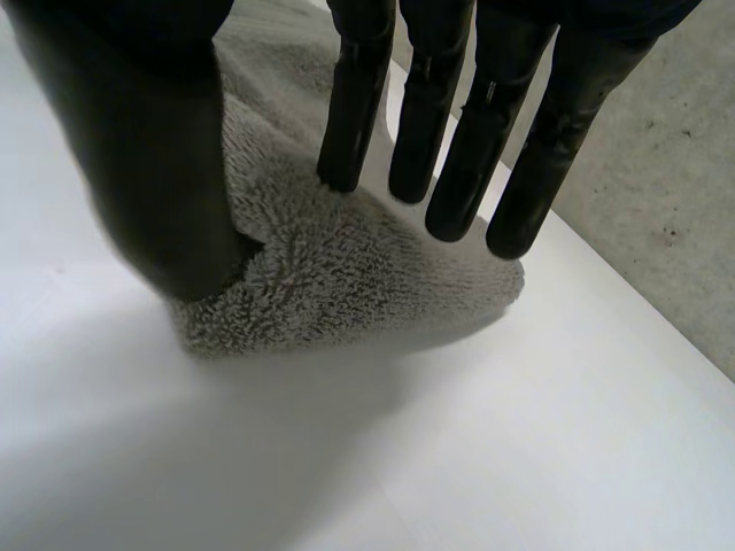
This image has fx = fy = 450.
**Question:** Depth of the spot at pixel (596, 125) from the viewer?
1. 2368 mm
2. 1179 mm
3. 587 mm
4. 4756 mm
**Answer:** 3

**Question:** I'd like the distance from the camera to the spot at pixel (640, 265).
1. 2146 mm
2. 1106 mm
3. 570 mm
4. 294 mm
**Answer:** 3

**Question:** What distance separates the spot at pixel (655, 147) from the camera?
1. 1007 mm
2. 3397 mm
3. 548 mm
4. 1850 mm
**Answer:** 3

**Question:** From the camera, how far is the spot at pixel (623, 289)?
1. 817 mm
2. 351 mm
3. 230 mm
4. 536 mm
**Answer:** 4

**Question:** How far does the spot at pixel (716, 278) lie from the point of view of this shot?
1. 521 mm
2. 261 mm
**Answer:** 1

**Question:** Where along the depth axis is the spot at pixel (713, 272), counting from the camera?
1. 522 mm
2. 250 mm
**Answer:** 1

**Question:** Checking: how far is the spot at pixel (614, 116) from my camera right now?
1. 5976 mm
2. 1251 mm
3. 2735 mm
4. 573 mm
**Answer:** 4

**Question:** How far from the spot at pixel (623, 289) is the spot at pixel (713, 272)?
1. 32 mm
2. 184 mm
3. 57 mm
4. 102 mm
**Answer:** 4

